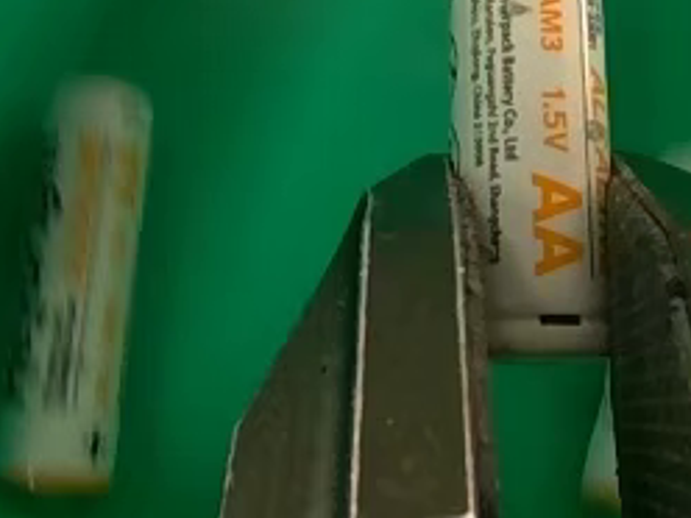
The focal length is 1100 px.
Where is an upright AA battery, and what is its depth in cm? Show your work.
Position in the image: (522, 79)
Opposite edges: (451, 90), (605, 88)
Apparent size = sqrt((605 - 451)^2 + (90 - 88)^2) = 154 px
Actual size: about 1.3 cm
Depth = focal length * actual size / apparent size = 1100 * 1.3 / 154 = 9.3 cm
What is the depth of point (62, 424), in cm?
15.9
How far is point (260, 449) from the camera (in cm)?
6.2
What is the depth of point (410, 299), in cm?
6.9
